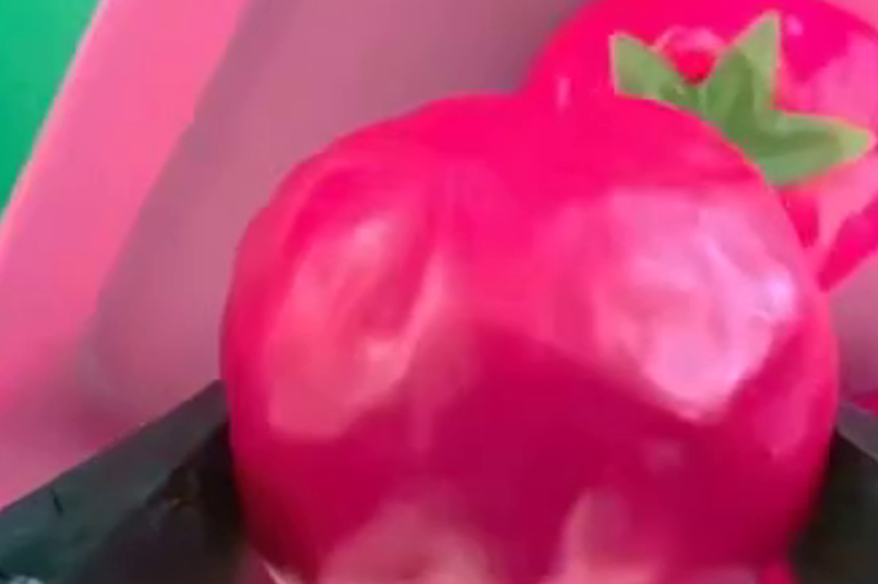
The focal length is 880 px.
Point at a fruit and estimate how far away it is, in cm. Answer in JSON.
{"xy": [526, 343], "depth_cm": 7.6}
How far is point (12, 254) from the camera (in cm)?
14.2
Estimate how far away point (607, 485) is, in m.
0.08
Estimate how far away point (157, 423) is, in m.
0.09
